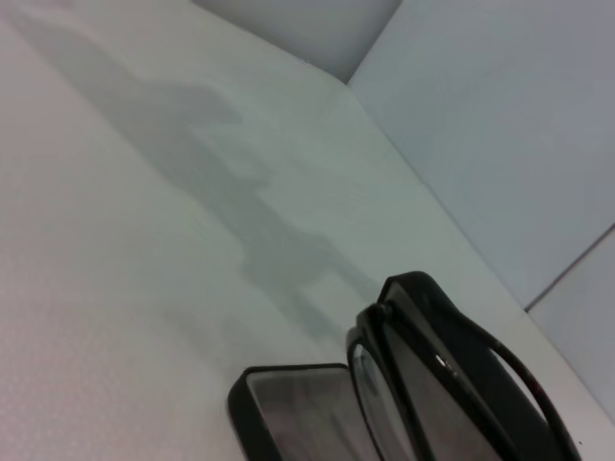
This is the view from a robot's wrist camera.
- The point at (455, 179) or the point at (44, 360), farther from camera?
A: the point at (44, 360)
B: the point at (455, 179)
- B
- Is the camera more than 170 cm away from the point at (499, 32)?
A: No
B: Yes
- A
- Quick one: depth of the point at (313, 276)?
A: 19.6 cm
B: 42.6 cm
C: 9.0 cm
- B
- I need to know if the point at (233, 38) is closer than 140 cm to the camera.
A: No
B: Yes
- B
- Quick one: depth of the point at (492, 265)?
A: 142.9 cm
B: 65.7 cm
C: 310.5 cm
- B
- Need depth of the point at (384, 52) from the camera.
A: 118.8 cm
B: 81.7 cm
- B
